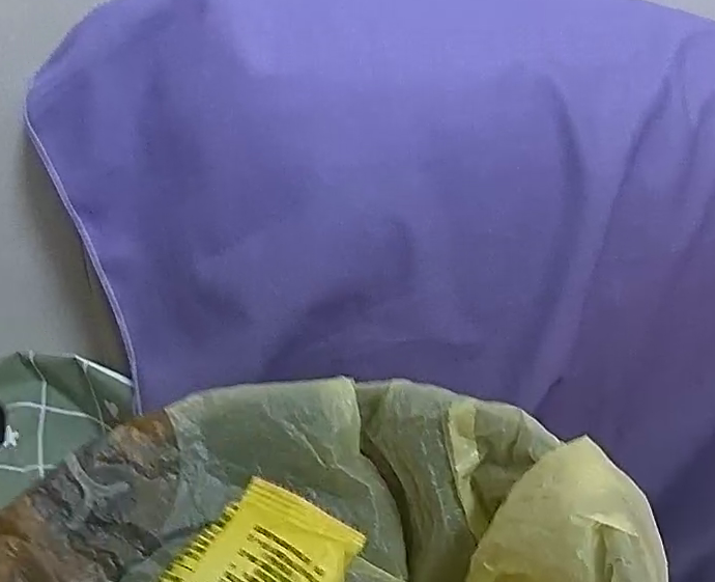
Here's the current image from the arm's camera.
Taking 8 centimetres as the threshold, is the point at <360, 548> beyond it from the camera? Reply YES or NO.
YES
How far is the point at <23, 343> from where the picture was taken (centimeters)? Number only.
40.8
How far does the point at <23, 343> sit from the point at <360, 548> (centimeters)? Number only.
31.8
Say the depth of the point at <510, 106>. Answer in centimeters. Number only.
32.1
What's the camera's distance to the point at <496, 90> (centimeters)? Number only.
32.2
Judge whether the point at <195, 236> lies more than 70 centimetres away from the camera. Reply YES or NO.
NO
